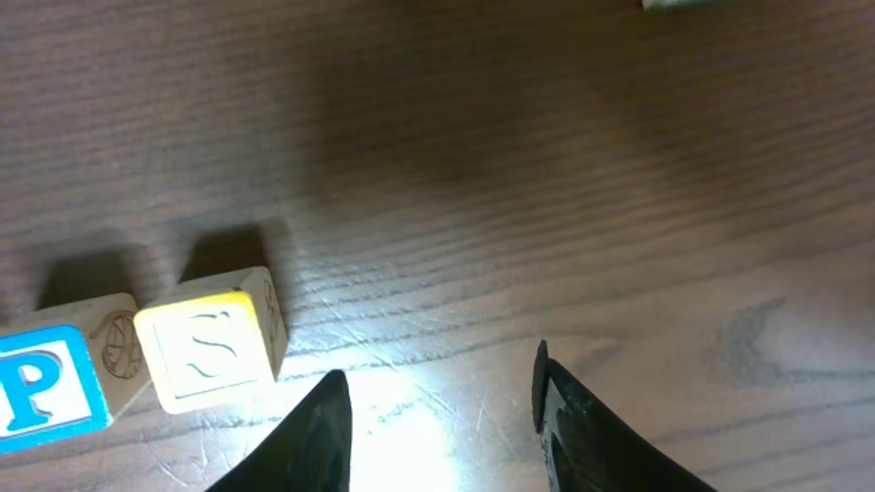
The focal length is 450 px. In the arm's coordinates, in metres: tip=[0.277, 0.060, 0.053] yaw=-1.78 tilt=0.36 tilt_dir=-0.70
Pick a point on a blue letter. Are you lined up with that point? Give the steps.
Blue letter: at (44, 360)
Where the gripper would land: (402, 323)
Error right in the picture ≈ -0.094 m
Error up in the picture ≈ 0.004 m
Picture right, in the arm's axes = (cos(yaw), sin(yaw)) = (cos(-1.78), sin(-1.78)) = (-0.208, -0.978)
Picture up, in the arm's axes = (-sin(yaw), cos(yaw)) = (0.978, -0.208)
Move = error right * picture right + error up * picture up = -0.094 * (-0.208, -0.978) + 0.004 * (0.978, -0.208) = (0.023, 0.091) m
New position = tip + move = (0.277, 0.060) + (0.023, 0.091) = (0.300, 0.151) m
Distance to move = sqrt(0.023^2 + 0.091^2) = 0.094 m
Lined up (within 0.02 m)? 0.094 >= 0.02, so no
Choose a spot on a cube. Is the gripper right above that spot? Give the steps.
Cube: at (211, 328)
Where the gripper would land: (402, 323)
Error right in the picture ≈ -0.054 m
Error up in the picture ≈ 0.010 m
Picture right, in the arm's axes = (cos(yaw), sin(yaw)) = (cos(-1.78), sin(-1.78)) = (-0.208, -0.978)
Picture up, in the arm's axes = (-sin(yaw), cos(yaw)) = (0.978, -0.208)
Move = error right * picture right + error up * picture up = -0.054 * (-0.208, -0.978) + 0.010 * (0.978, -0.208) = (0.021, 0.051) m
New position = tip + move = (0.277, 0.060) + (0.021, 0.051) = (0.298, 0.111) m
Distance to move = sqrt(0.021^2 + 0.051^2) = 0.055 m
Lined up (within 0.02 m)? 0.055 >= 0.02, so no
